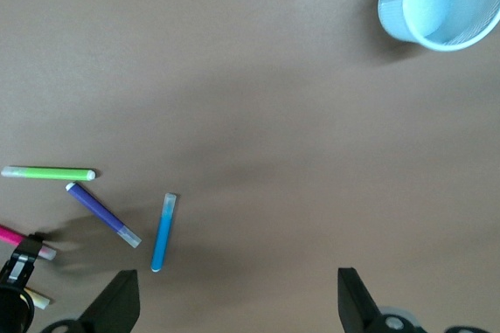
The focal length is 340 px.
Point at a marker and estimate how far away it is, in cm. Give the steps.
Location: (75, 190)
Edge pixels: (68, 183), (138, 244)
Apparent size = √((138 - 68)² + (244 - 183)²) = 93 px
True size ≈ 13.2 cm
Distance = focal length · true size / apparent size = 340 · 13.2 / 93 = 48.3 cm
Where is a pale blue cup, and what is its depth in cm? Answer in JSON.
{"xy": [442, 2], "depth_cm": 37.1}
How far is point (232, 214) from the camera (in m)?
0.48
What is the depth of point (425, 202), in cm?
45.9
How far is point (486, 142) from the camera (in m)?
0.43
